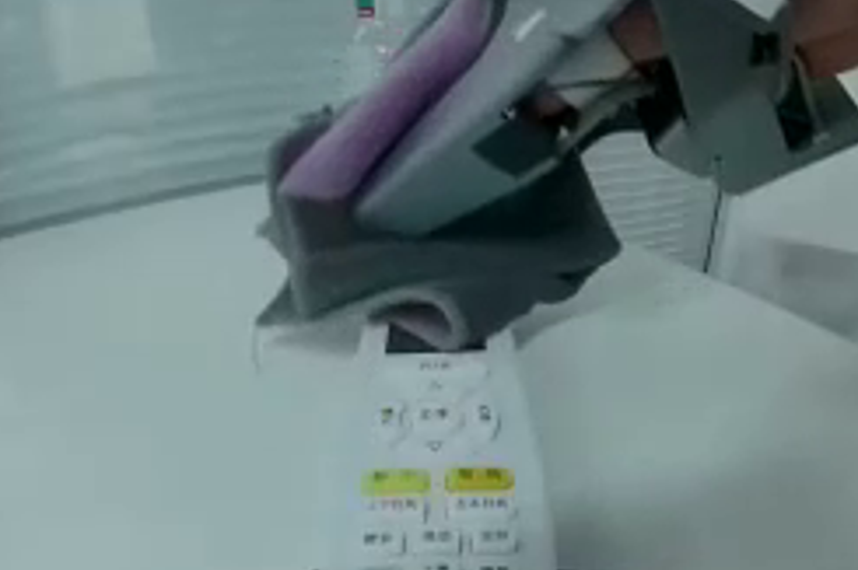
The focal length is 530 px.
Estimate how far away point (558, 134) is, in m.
0.146
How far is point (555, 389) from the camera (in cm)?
19.7
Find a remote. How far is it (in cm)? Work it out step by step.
Pixel: (443, 494)
Edge pixels: (345, 493), (548, 505)
Size in pixels = sqrt((548 - 345)**2 + (505 - 493)**2) = 203 px
Physical size ~ 4.3 cm
Depth = focal length * physical size / size in pixels = 530 * 4.3 / 203 = 11.2 cm
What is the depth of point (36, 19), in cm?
37.2
